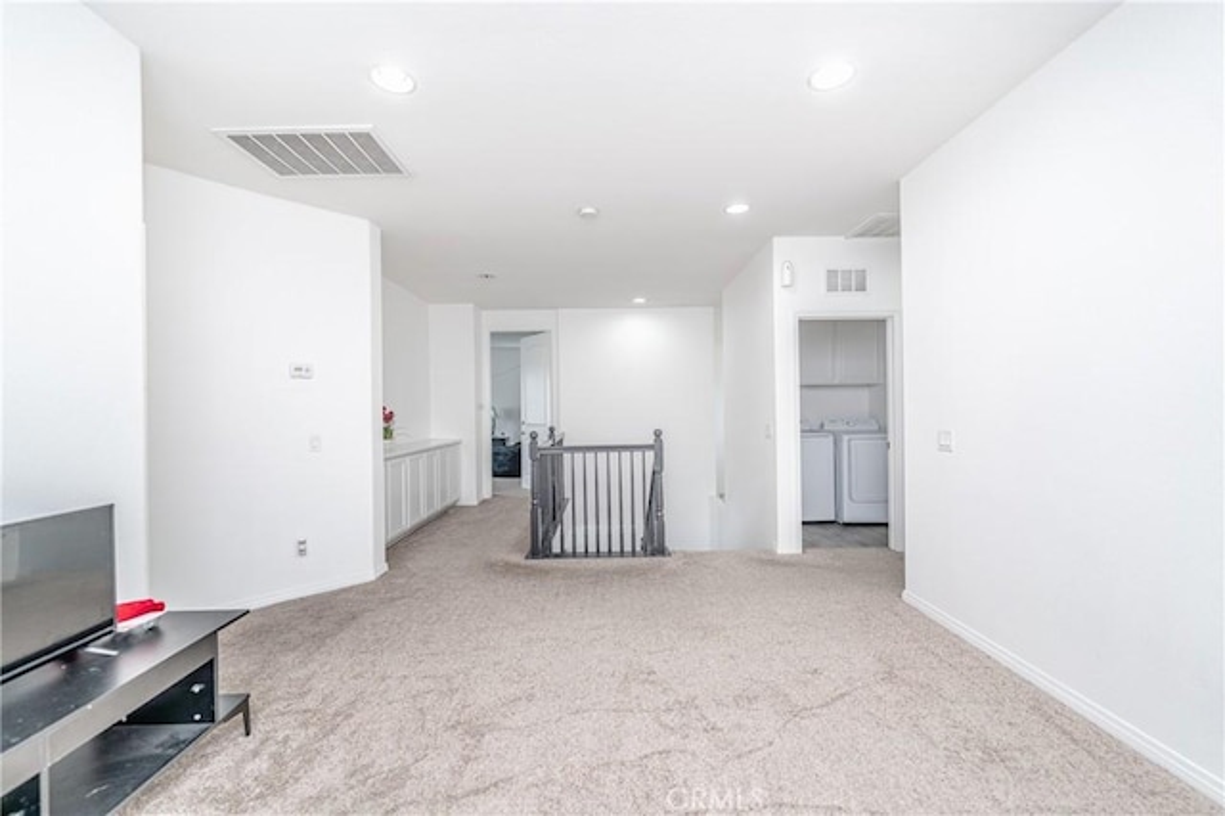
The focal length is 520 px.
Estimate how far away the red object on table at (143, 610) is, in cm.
175.1
